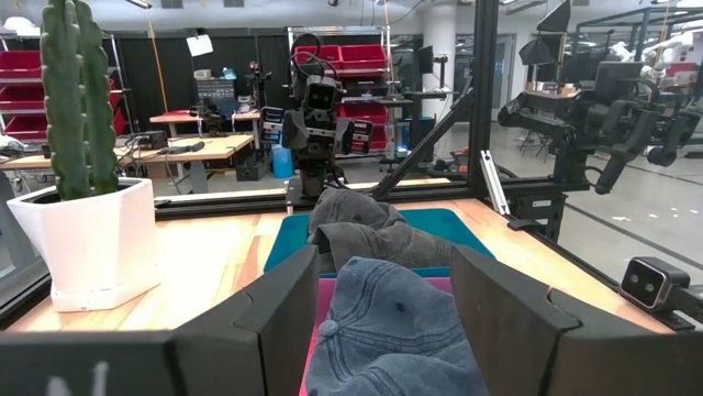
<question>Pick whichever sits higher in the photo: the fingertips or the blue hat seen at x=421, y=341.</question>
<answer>the fingertips</answer>
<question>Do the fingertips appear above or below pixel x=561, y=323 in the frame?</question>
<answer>above</answer>
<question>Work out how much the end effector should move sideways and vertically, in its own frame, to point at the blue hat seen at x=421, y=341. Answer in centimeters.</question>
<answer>4.0 centimeters right, 13.6 centimeters down</answer>
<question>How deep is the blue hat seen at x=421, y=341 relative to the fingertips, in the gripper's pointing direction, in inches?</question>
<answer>4.7 inches</answer>
